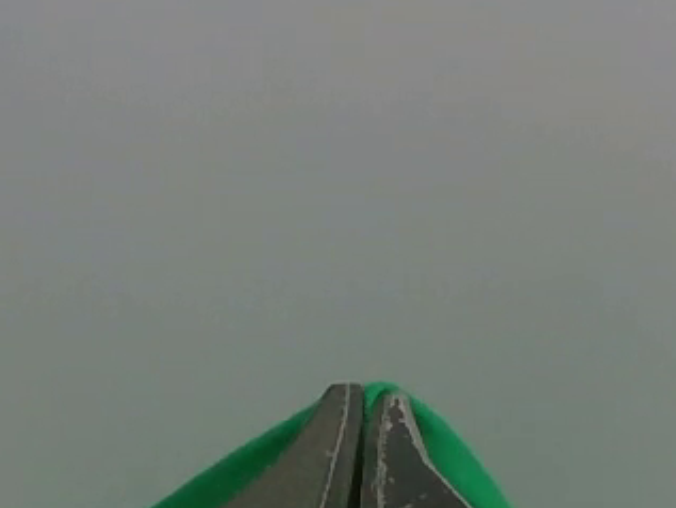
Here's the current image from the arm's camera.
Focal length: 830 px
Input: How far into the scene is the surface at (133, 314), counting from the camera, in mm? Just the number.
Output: 349
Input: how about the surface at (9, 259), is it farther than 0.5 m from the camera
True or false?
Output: False
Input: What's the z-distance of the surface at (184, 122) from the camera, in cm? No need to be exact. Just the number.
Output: 32
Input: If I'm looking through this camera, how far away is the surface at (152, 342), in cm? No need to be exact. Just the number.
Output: 36
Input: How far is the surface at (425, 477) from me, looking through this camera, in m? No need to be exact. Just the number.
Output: 0.10
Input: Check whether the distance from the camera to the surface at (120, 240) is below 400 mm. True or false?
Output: True
